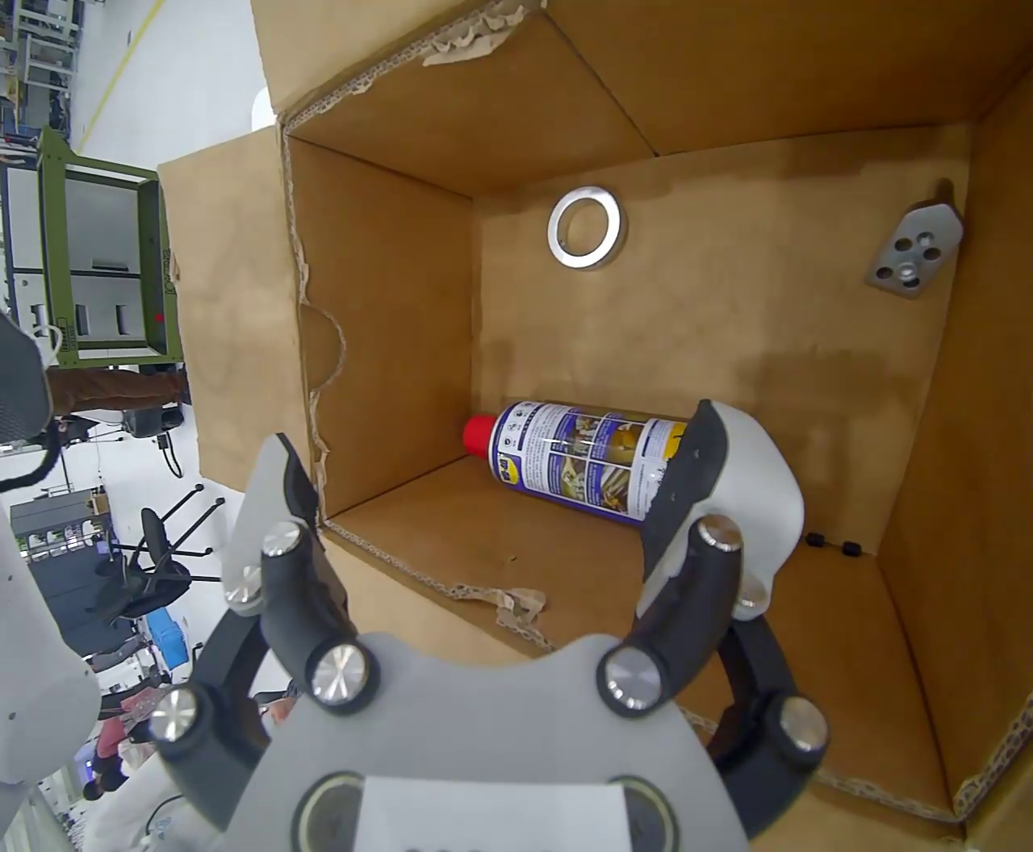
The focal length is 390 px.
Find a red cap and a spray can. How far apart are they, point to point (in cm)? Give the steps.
Red cap: pixel (478, 427), depth ≈ 29.3 cm
Spray can: pixel (600, 462), depth ≈ 22.4 cm
Offset in the image plane ≈ 7.7 cm
Depth offset = 29.3 - 22.4 = 6.9 cm
Distance = sqrt(offset in the image plane^2 + depth offset^2) = sqrt(7.7^2 + 6.9^2) = 10.3 cm
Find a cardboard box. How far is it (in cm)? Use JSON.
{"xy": [371, 285], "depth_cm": 24.9}
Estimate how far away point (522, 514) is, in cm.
25.6
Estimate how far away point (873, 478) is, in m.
0.20
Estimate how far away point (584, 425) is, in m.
0.24
